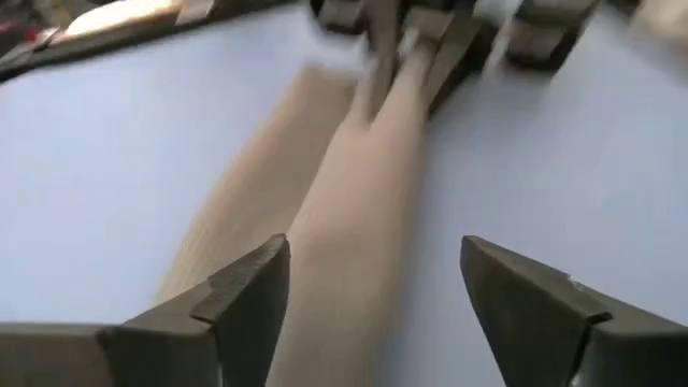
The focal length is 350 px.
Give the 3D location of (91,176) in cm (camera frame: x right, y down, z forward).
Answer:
(-23.7, -1.9, 32.0)

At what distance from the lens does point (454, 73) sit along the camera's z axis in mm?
254

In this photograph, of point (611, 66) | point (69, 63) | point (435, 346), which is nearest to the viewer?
point (435, 346)

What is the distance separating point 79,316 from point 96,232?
2.95 inches

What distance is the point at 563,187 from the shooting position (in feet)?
0.694

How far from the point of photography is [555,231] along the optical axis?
19.2 cm

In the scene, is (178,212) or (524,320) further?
(178,212)

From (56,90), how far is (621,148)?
0.670m

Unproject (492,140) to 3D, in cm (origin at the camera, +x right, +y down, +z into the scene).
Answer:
(10.6, -4.2, 25.3)

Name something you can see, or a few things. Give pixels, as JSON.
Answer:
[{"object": "towel", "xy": [334, 215]}]

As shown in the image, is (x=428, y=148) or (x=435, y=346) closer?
(x=435, y=346)

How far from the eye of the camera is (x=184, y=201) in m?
0.270

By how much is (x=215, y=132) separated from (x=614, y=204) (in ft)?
1.040

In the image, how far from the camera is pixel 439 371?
154 millimetres

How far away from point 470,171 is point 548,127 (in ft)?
0.241

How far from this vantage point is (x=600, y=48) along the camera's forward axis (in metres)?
0.310

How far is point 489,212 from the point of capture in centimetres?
21.0

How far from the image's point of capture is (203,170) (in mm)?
294
